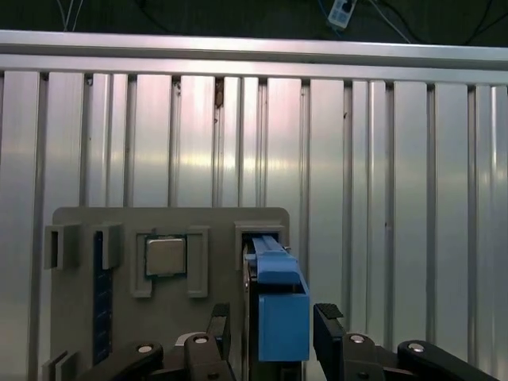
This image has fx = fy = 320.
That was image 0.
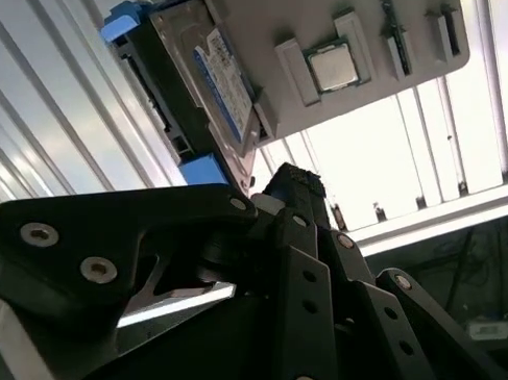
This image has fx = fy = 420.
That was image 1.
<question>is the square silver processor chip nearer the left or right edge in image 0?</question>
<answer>left</answer>
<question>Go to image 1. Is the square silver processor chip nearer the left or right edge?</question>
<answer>right</answer>
